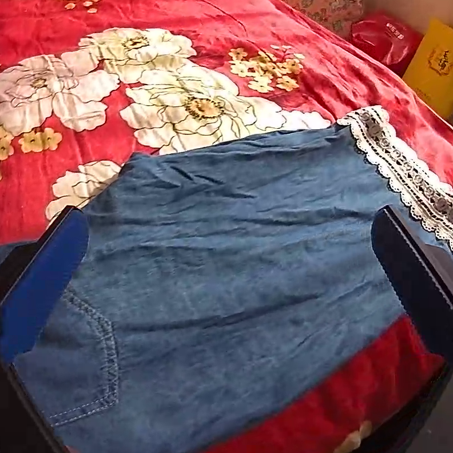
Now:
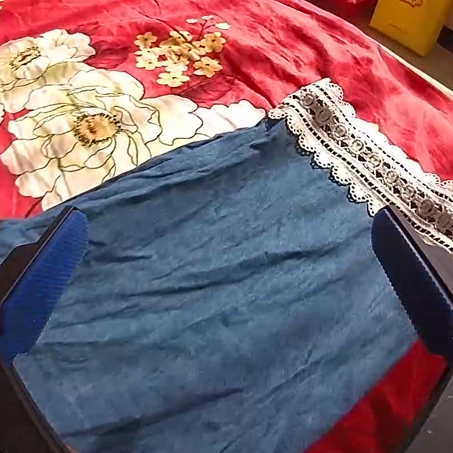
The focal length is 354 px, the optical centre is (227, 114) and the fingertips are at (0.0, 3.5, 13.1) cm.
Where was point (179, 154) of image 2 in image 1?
[273, 136]
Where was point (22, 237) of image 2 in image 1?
[158, 166]
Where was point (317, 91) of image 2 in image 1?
[372, 112]
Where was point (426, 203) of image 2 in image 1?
[441, 201]
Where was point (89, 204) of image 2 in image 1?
[212, 153]
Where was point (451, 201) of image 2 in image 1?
out of view
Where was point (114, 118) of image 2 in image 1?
[218, 104]
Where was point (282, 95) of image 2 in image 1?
[344, 112]
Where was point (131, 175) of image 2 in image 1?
[240, 142]
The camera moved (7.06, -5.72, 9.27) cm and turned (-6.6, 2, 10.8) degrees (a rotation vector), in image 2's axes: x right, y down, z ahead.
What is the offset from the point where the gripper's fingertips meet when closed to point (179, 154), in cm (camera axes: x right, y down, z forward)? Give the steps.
In image 1: (273, 136)
Lens distortion: small
With the camera's turn undone = (273, 136) rotated by (6.6, -2, -10.8) degrees = (260, 88)
Parallax in x = 260 − 179 = 81 px
Pixels from centre = 260 − 227 = 33 px
Depth = (focal length × move right − pixels from centre × move ahead) / parallax = (354 × 7.06 − 33 × 9.27) / 81 = (2499.24 − 305.91) / 81 = 2193.33 / 81 = 27.1 cm
Right of the camera = (x − centre x) × depth / focal length = (179 − 227) × 27.1 / 354 = -3.7 cm
Down from the camera = (y − centre y) × depth / focal length = (154 − 114) × 27.1 / 354 = 3.1 cm
From the fingertips = (right, down, depth) − fingertips = (-3.7, 3.1, 27.1) − (0.0, 3.5, 13.1) = (-3.7, -0.4, 14.0) cm
Between the fingers? no
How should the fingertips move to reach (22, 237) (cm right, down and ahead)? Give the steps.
In image 1: (158, 166)
Lens distortion: too large to triangulate
Depth ≈ 18.6 cm
Right of the camera ≈ -13.0 cm
Down from the camera ≈ 7.8 cm
From the fingertips = (right, down, depth) − fingertips = (-13.0, 7.8, 18.6) − (0.0, 3.5, 13.1) = (-13.0, 4.3, 5.5) cm
Between the fingers? no
